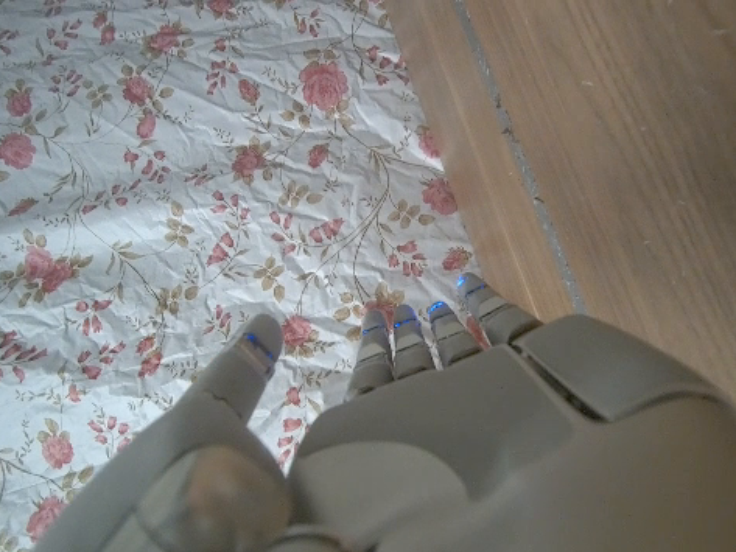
**Out of point x=719, y=293 and the floral cloth at pixel x=145, y=182, which one is the farther away? Reply in plain English.**
Given point x=719, y=293 and the floral cloth at pixel x=145, y=182, the farther one from the lens is the floral cloth at pixel x=145, y=182.

**Compare the depth of point x=78, y=201 and point x=550, y=52. Which is farther? Reply in plain English.**
Of point x=78, y=201 and point x=550, y=52, the one sitting further away is point x=78, y=201.

**From this vantage point, how far off is point x=72, y=391? Roughly is fine. Reply in plain English.**
Point x=72, y=391 has a depth from the camera of 0.55m.

**Which is nearer to us in this shot, point x=369, y=272 or point x=567, y=184? Reply in plain English.**
In this photo, of point x=369, y=272 and point x=567, y=184, the one closer to the camera is point x=567, y=184.

**Depth of point x=565, y=209 from the viewer? Roughly is fine. Reply in plain English.**
From the viewpoint of this photo, point x=565, y=209 is 0.23m away.

**How much is the distance from point x=78, y=201 to the floral cloth at pixel x=145, y=182? Roughly is fine. Reply in plain English.**
Taking depth into account, point x=78, y=201 and the floral cloth at pixel x=145, y=182 are 0.11m apart.

**how far between point x=369, y=272 and point x=72, y=391
Roughly is fine. Reply in plain English.**
Straight-line distance, point x=369, y=272 to point x=72, y=391: 0.46m.

